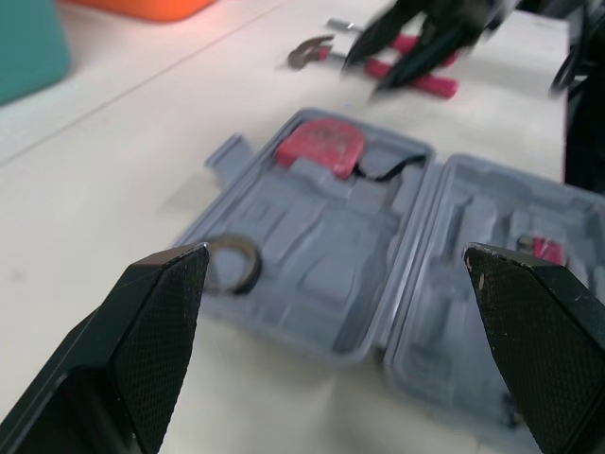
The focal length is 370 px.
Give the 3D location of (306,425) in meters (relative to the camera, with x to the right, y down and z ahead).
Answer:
(0.002, 0.091, 0.170)

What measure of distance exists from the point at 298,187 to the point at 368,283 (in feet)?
0.306

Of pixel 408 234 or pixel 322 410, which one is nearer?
pixel 322 410

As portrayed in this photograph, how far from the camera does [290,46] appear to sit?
0.477 metres

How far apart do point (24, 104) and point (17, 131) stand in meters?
0.043

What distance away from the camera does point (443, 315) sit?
0.204m

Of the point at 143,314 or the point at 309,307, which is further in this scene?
the point at 309,307

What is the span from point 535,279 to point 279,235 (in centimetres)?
18.0

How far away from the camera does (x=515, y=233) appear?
245mm

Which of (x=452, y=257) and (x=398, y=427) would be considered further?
(x=452, y=257)

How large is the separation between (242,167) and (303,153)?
4.7 centimetres

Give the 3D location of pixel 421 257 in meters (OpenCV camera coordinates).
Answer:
(0.071, 0.019, 0.223)

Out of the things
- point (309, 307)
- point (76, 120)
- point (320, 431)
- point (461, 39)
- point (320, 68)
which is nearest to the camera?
point (320, 431)

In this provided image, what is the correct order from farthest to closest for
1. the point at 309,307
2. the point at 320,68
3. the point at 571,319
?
the point at 320,68
the point at 309,307
the point at 571,319

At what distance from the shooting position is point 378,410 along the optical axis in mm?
175

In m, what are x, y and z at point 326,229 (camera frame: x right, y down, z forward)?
(0.016, 0.002, 0.248)

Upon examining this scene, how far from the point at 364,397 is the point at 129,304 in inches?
5.78

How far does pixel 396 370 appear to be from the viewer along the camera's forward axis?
17.0cm

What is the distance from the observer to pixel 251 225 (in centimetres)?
24.5

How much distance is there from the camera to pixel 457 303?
21.0 centimetres

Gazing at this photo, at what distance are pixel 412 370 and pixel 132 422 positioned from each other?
0.480 ft

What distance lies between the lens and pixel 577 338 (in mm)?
60

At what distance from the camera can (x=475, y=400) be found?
176 millimetres
